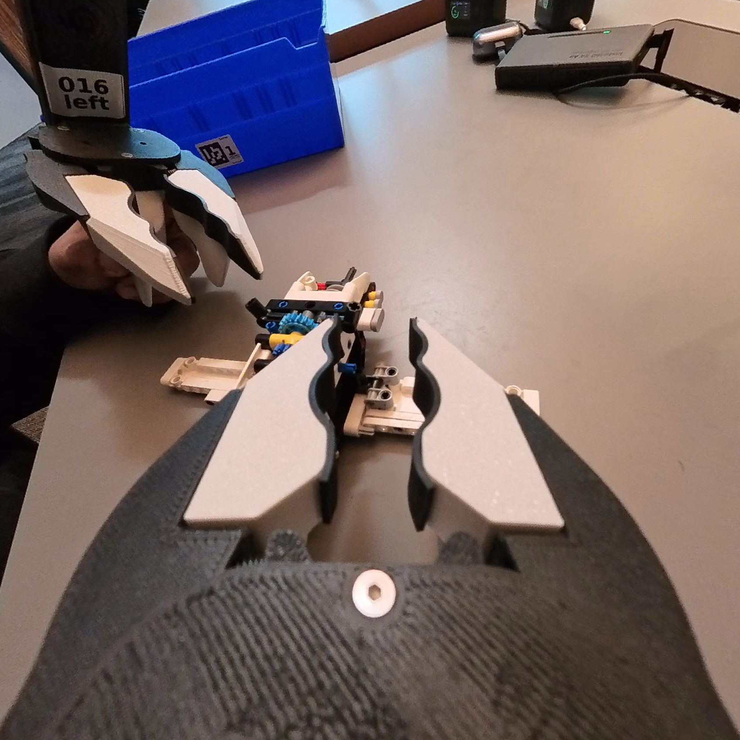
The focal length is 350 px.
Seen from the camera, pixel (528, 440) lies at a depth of 7.9 cm.
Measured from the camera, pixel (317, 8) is 41.2 cm away.
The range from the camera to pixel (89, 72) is 19.7 cm.
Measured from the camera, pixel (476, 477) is 7.2 cm away.
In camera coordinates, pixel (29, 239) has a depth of 211.7 cm.
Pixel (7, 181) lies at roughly 275.0 cm from the camera.
